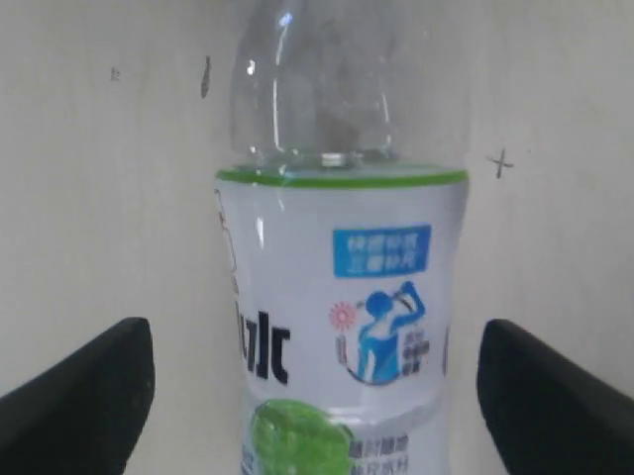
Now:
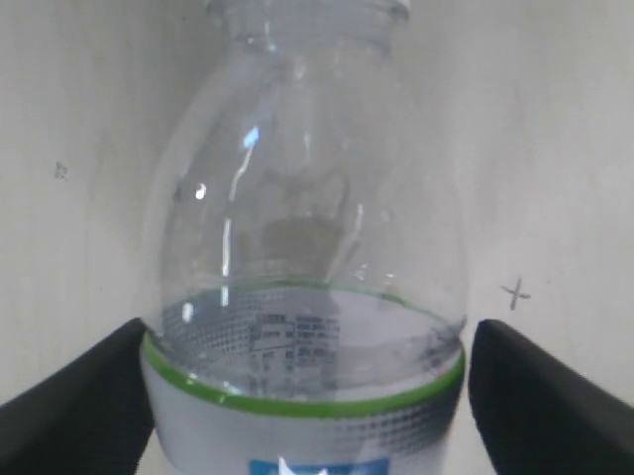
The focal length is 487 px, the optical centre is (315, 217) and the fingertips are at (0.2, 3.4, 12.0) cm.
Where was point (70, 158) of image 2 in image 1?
[122, 64]
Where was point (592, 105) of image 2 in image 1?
out of view
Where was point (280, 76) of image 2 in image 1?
out of view
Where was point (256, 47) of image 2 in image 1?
out of view
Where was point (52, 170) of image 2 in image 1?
[108, 74]
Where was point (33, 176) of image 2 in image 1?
[93, 80]
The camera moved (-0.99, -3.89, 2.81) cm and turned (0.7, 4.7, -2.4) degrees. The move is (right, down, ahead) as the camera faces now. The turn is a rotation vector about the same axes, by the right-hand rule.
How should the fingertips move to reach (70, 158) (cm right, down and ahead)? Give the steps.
Match in image 1: (122, 64)
Lens distortion: small
With the camera's turn undone = (122, 64) rotated by (-0.7, -4.7, 2.4) degrees = (82, 56)
Shift in y = 56 - 158 = -102 px
Pixels from centre = 56 - 217 = -161 px
Depth = (focal length · move down - pixels from centre · move ahead) / shift = (487 · (-3.89) - (-161) · 2.81) / (-102) = (-1894.43 - (-452.41)) / (-102) = -1442.02 / (-102) = 14.1 cm
Right of the camera = (x - centre x) · depth / focal length = (70 - 315) · 14.1 / 487 = -7.1 cm
Down from the camera = (y - centre y) · depth / focal length = (158 - 217) · 14.1 / 487 = -1.7 cm
From the fingertips = (right, down, depth) - fingertips = (-7.1, -1.7, 14.1) - (0.2, 3.4, 12.0) = (-7.3, -5.1, 2.1) cm
Would closing now pinch that exact spot? no
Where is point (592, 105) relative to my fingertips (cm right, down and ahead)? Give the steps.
Match in image 1: out of view, so can't triangulate
Depth by eye ≈ 14.6 cm
Right of the camera = (x - centre x) · depth / focal length = (592 - 315) · 14.6 / 487 = 8.3 cm
Down from the camera = (y - centre y) · depth / focal length = (105 - 217) · 14.6 / 487 = -3.4 cm
From the fingertips = (right, down, depth) - fingertips = (8.3, -3.4, 14.6) - (0.2, 3.4, 12.0) = (8.1, -6.8, 2.6) cm
Would closing now pinch that exact spot? no
